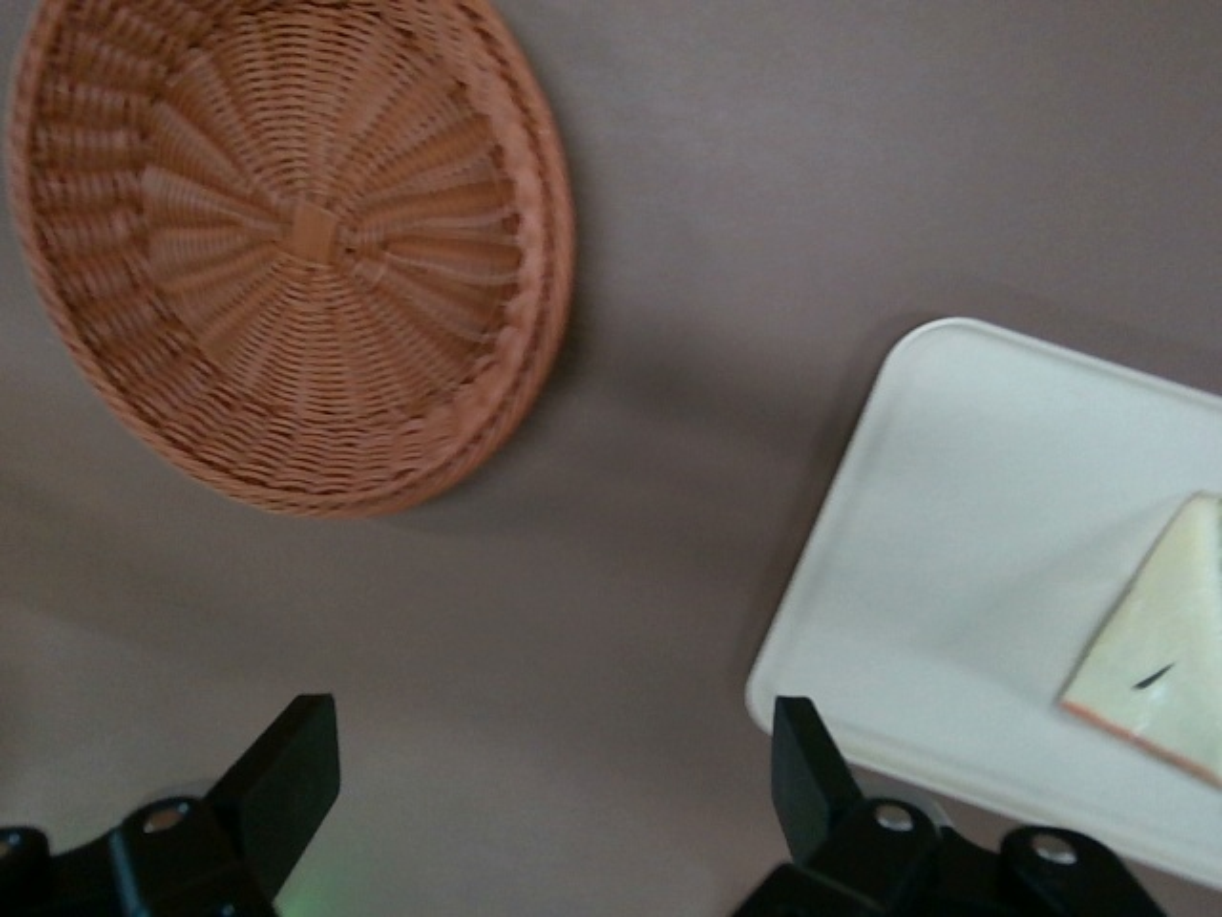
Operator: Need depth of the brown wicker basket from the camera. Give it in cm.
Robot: 40.1 centimeters
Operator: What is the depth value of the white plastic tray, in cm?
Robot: 39.4 centimeters
